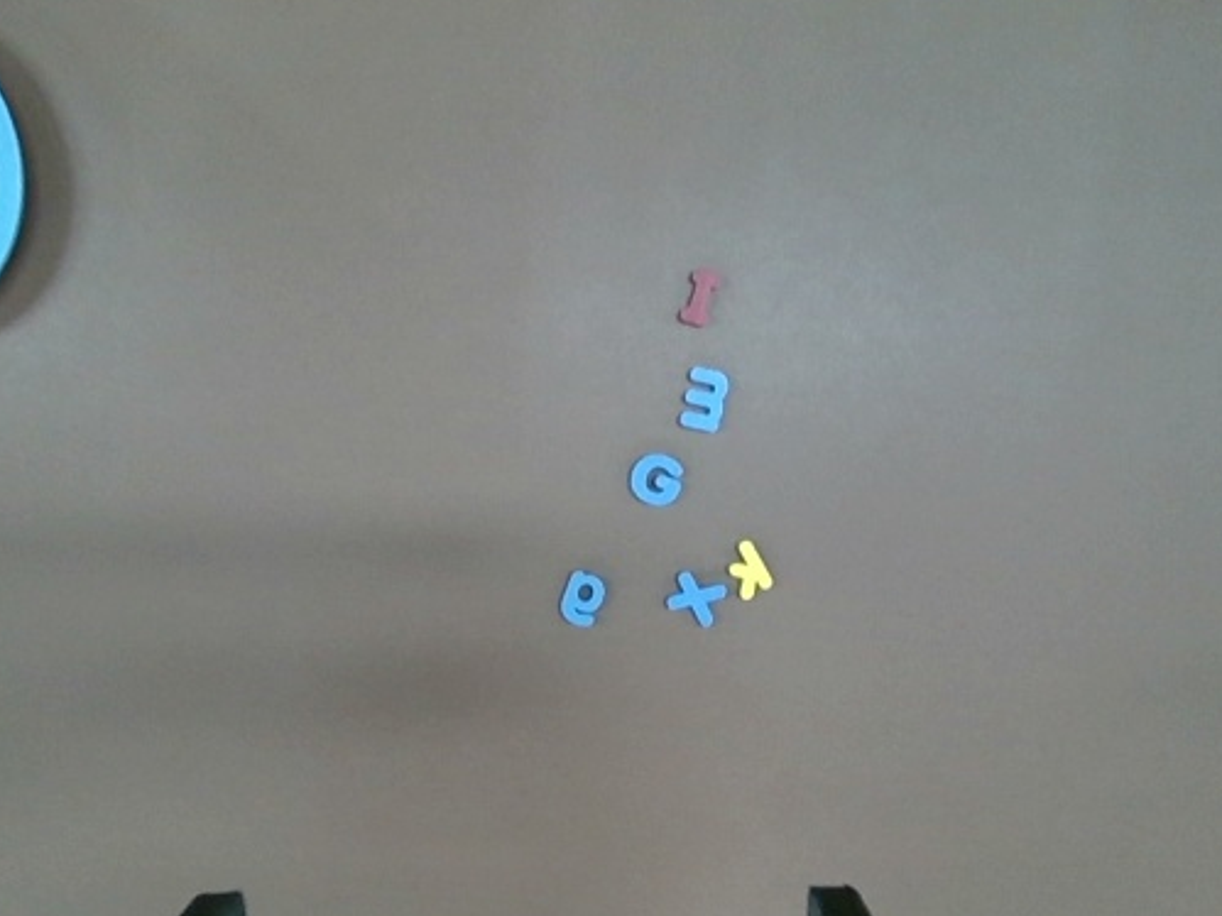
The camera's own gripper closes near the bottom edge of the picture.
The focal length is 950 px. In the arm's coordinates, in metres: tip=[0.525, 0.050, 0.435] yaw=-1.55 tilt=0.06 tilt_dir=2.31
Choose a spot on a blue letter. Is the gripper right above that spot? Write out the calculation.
Blue letter: at (655, 476)
Going straight down, the gripper lands at: (598, 543)
Gap right in the image ≈ 0.036 m
Gap up in the image ≈ 0.042 m
Image right, in the arm's axes = (cos(yaw), sin(yaw)) = (cos(-1.55), sin(-1.55)) = (0.021, -1.000)
Image up, in the arm's axes = (-sin(yaw), cos(yaw)) = (1.000, 0.021)
Move = gap right × image right + gap up × image up = 0.036 × (0.021, -1.000) + 0.042 × (1.000, 0.021) = (0.043, -0.035) m
Goal = tip + move = (0.525, 0.050) + (0.043, -0.035) = (0.568, 0.015) m
Length of the move = √(0.043² + (-0.035)²) = 0.055 m
Lined up (within 0.02 m)? 0.055 ≥ 0.02, so no
